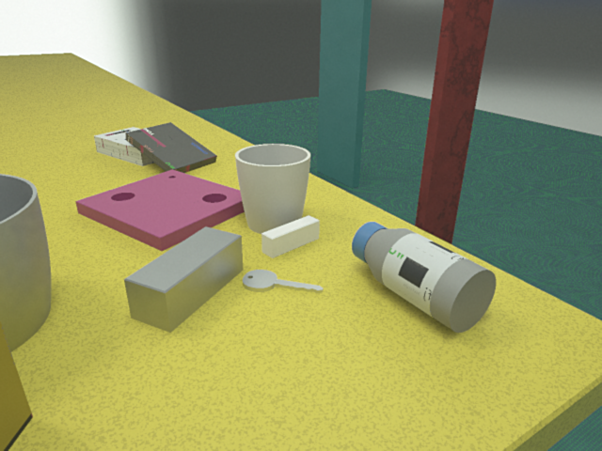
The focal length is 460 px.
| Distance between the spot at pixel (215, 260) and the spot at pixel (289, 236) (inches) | 3 |
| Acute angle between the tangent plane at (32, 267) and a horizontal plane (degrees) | 85 |
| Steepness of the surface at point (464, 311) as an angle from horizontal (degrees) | 90 |
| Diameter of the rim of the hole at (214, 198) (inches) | 1 |
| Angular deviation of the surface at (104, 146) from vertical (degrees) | 0 |
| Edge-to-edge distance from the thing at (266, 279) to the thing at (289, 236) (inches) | 1 |
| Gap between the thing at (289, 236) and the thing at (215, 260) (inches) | 1 |
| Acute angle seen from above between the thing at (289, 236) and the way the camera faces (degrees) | 47 |
